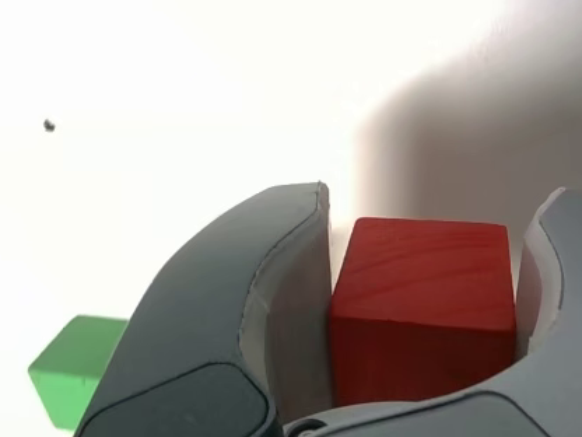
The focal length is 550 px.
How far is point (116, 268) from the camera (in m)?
0.253
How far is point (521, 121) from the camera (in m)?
0.181
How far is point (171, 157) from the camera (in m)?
0.215
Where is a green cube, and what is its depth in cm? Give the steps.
Location: (81, 369)
Endpoints: (46, 410), (92, 317)
Size in the image = √((92 − 46)² + (410 − 317)²) = 104 px
True size ≈ 4.7 cm
Distance = focal length × true size ÷ size in the image = 550 × 4.7 ÷ 104 = 24.9 cm
